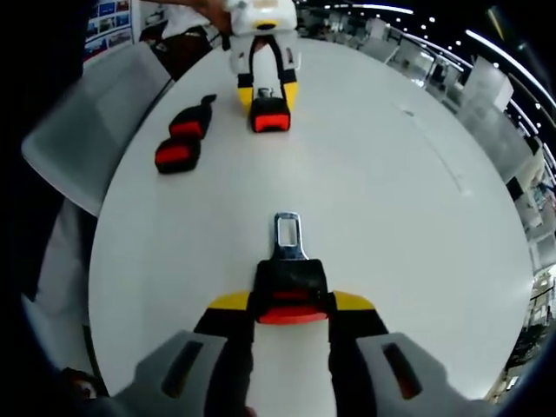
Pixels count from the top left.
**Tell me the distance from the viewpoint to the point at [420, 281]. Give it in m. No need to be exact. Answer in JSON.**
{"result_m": 0.14}

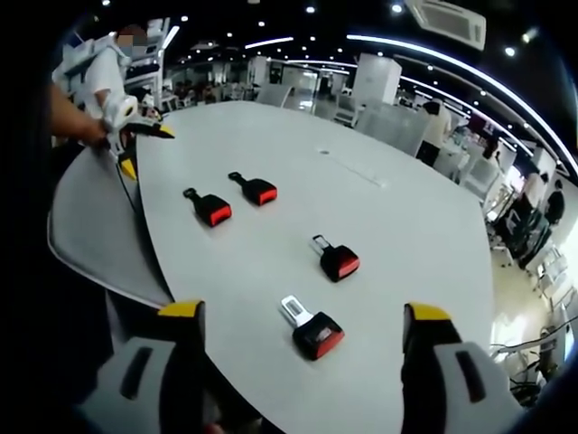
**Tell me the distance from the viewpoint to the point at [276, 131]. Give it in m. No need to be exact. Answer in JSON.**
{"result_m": 0.82}

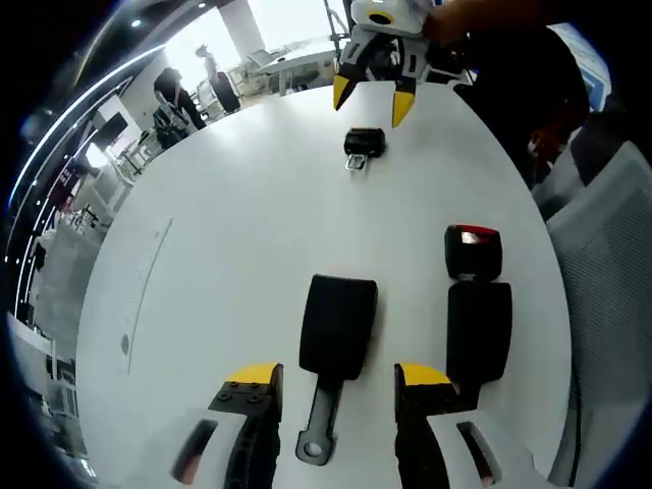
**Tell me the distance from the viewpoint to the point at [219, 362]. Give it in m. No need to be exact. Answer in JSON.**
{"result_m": 0.18}

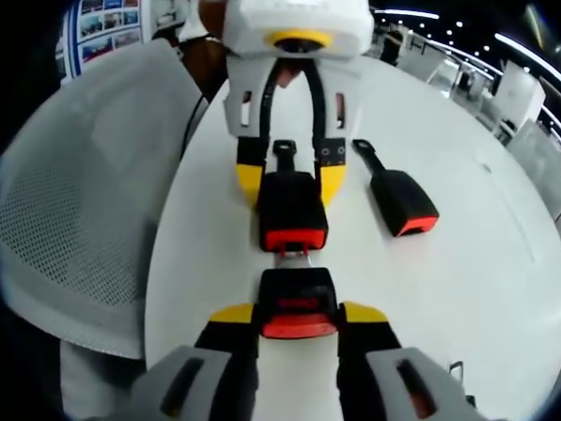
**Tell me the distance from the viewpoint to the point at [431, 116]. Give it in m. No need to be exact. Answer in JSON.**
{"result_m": 0.39}

